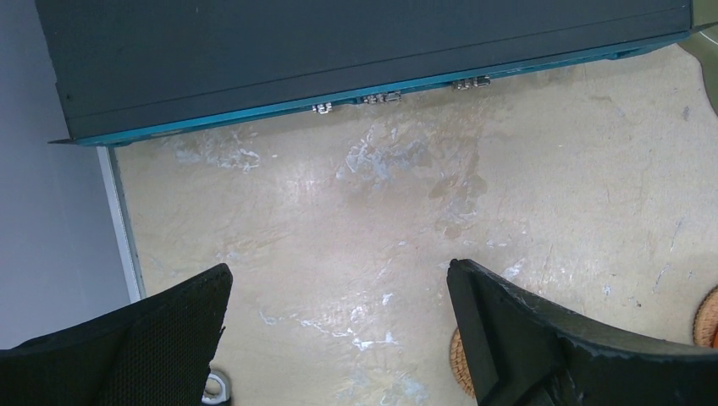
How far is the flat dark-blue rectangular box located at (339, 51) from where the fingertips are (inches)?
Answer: 6.6
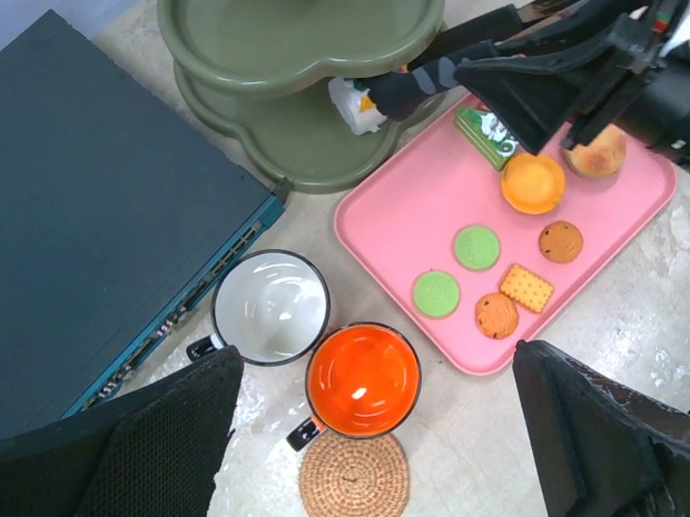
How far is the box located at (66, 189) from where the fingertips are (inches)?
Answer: 16.4
